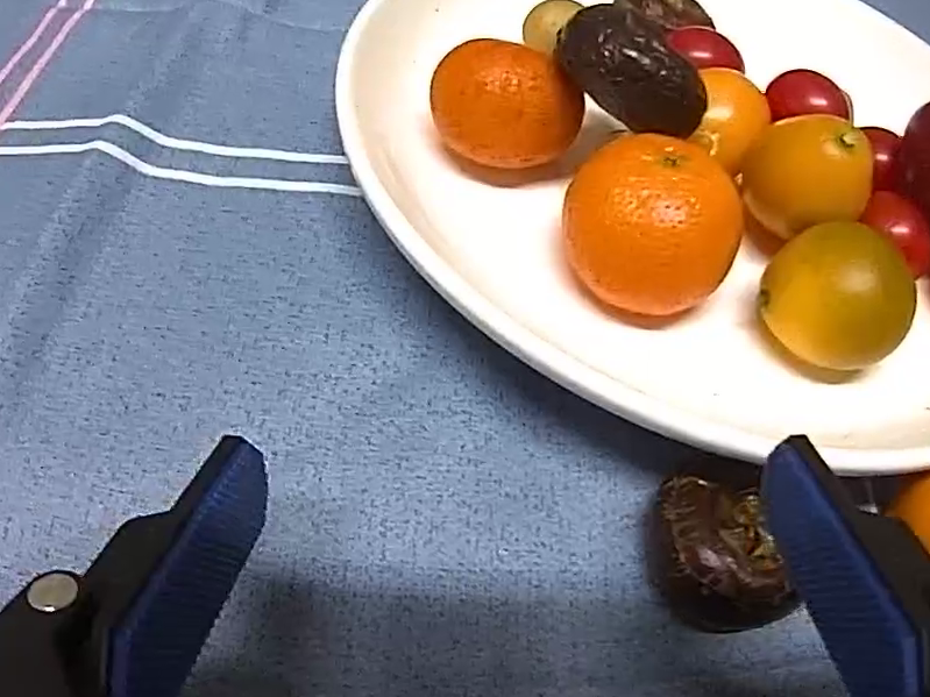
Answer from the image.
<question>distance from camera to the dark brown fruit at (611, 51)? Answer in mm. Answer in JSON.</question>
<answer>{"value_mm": 175}</answer>
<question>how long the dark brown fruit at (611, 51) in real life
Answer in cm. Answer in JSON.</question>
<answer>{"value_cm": 4}</answer>
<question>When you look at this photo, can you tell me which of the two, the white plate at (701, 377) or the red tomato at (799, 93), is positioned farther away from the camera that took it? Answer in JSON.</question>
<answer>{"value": "red tomato"}</answer>
